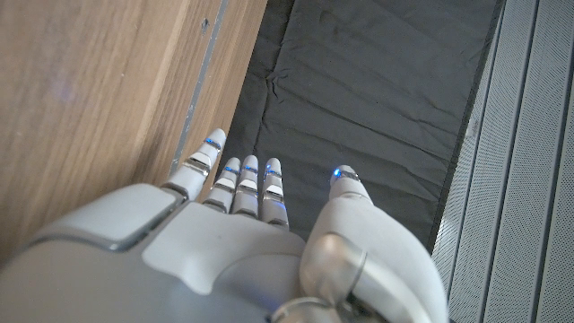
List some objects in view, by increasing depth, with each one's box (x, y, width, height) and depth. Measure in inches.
- brown wooden panel: [180, 0, 86, 198], 13.8 in
- black fabric sheet: [222, 0, 274, 248], 28.7 in

